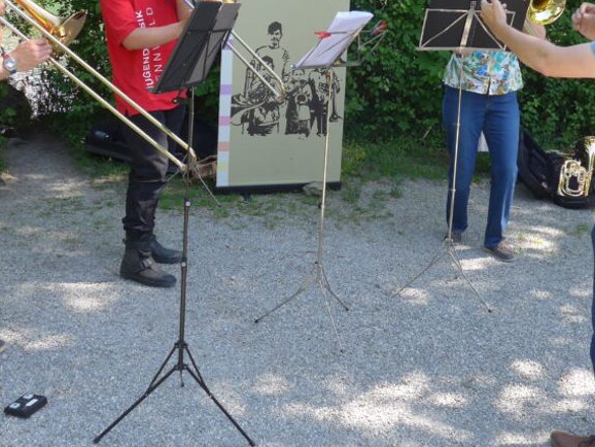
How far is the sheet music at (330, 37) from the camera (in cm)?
419.5
